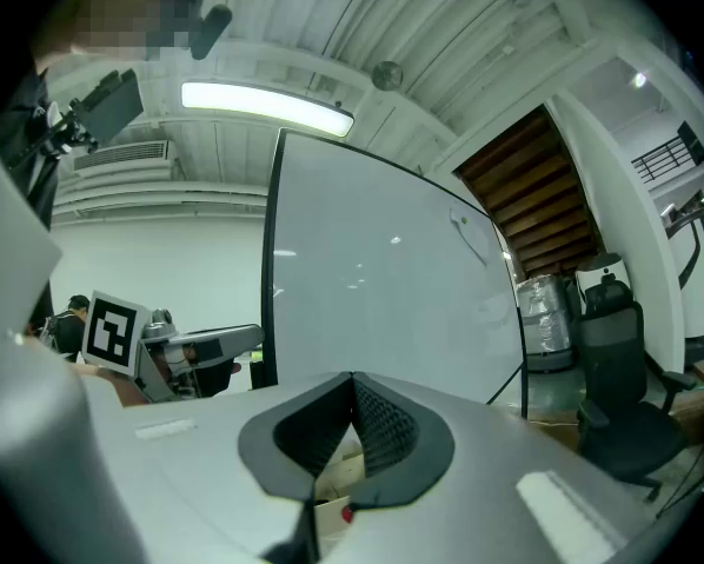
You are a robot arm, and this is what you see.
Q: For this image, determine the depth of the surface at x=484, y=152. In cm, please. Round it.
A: 138
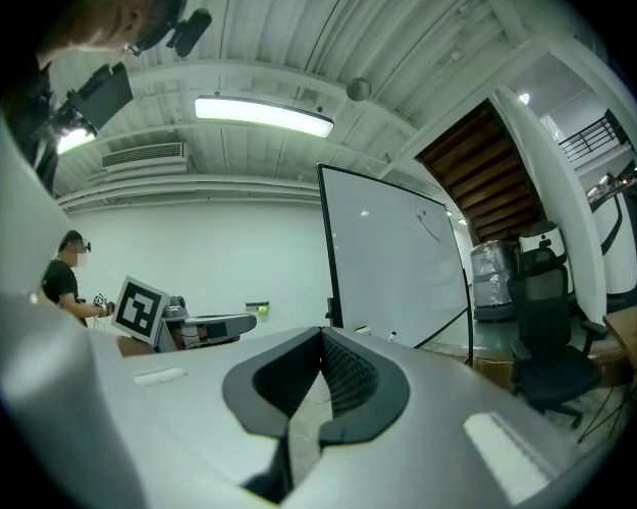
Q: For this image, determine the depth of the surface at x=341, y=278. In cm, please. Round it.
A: 54
